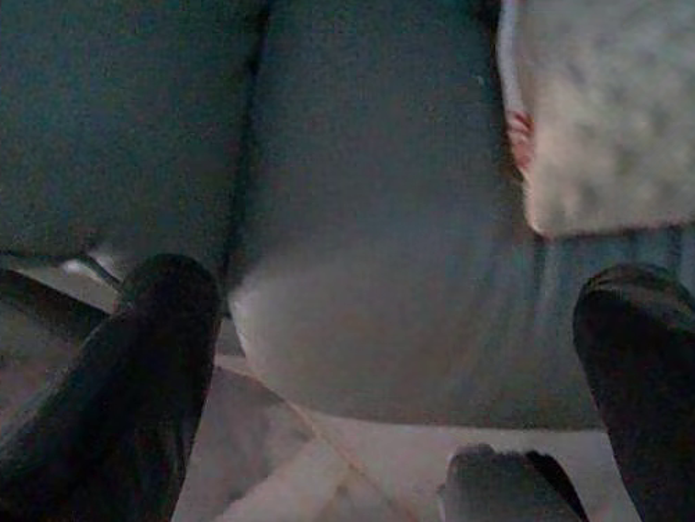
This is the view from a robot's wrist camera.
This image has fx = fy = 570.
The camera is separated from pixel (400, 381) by 29 centimeters.
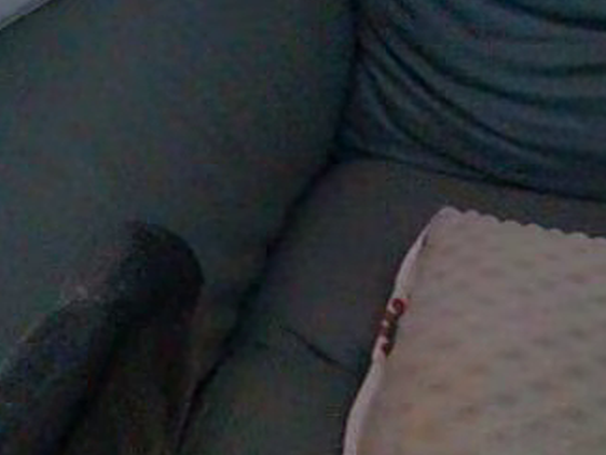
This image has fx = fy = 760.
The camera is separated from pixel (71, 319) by 8 centimeters.
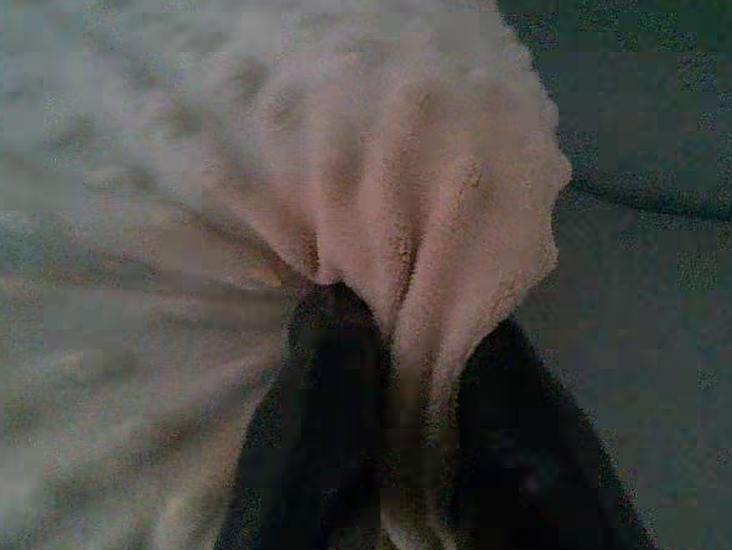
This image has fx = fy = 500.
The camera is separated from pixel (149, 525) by 8 centimeters.
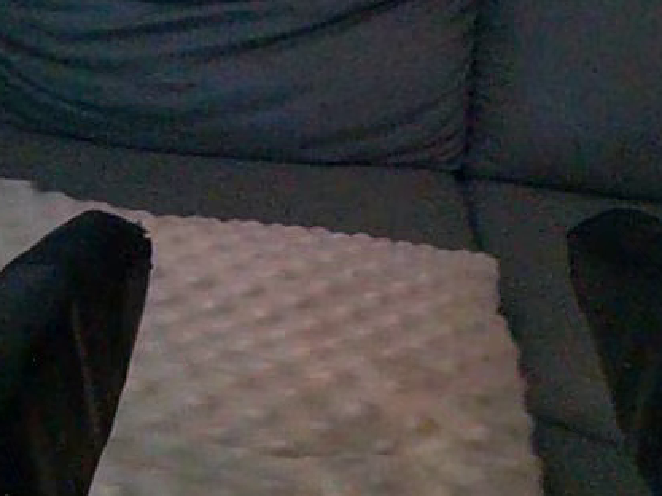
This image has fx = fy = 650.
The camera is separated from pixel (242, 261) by 35 centimeters.
